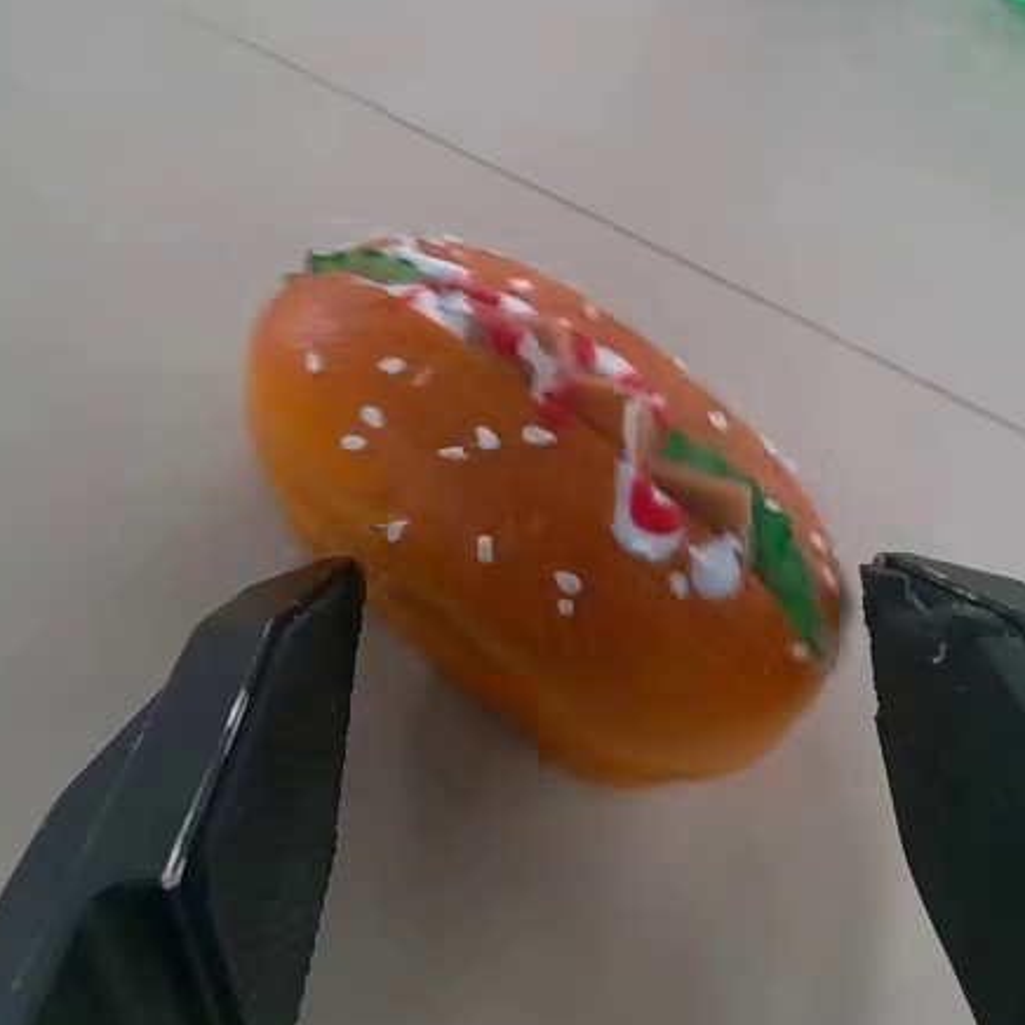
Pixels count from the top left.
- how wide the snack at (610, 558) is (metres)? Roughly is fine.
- 0.04 m.
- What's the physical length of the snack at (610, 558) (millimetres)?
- 79 mm.
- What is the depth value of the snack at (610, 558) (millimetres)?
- 93 mm.
